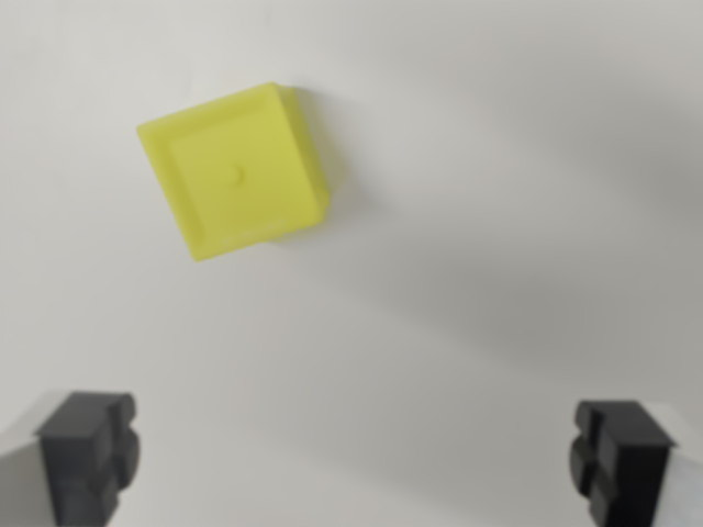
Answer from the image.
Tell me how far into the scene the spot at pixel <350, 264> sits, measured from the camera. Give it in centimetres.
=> 27.4 centimetres
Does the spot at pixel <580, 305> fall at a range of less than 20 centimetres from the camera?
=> no
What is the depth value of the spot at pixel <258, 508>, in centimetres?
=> 31.3 centimetres
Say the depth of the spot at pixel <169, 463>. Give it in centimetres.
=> 30.6 centimetres
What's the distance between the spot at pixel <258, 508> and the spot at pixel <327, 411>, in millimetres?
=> 73 millimetres
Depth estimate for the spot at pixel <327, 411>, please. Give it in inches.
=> 11.6 inches
